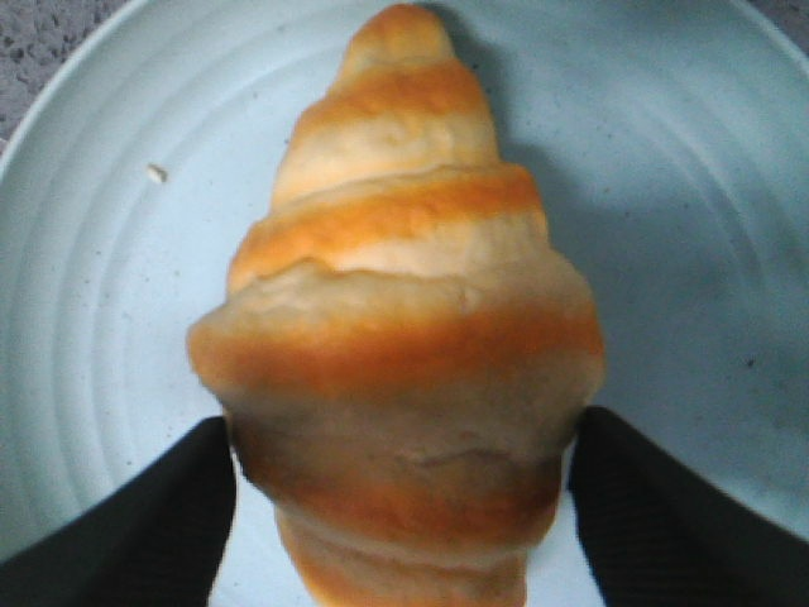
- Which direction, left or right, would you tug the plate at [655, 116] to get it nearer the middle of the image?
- Left.
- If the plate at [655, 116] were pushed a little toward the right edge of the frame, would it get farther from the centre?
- Yes.
